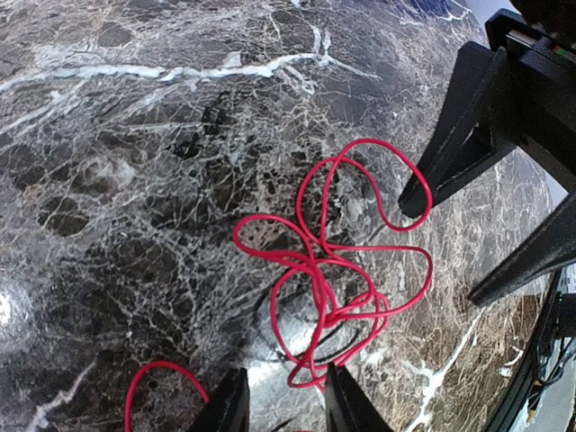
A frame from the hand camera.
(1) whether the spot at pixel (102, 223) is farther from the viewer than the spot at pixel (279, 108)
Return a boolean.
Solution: false
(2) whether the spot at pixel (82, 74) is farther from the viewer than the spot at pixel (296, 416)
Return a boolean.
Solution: false
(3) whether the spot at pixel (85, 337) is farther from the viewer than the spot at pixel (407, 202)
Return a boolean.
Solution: false
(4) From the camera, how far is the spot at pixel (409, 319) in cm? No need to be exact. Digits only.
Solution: 16
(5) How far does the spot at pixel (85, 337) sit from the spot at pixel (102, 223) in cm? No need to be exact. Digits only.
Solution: 4
